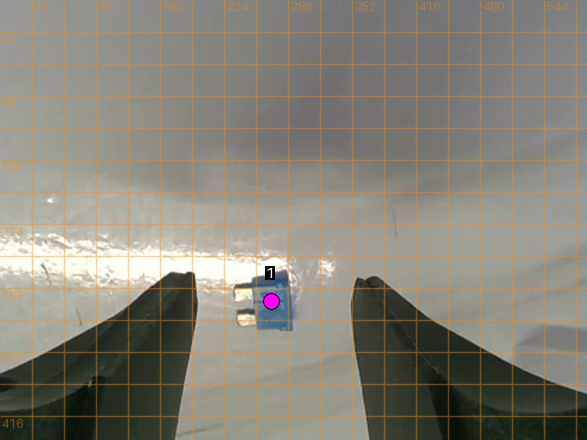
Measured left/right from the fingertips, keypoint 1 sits 0.1 cm to the right.
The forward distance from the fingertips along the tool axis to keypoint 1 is 1.8 cm.
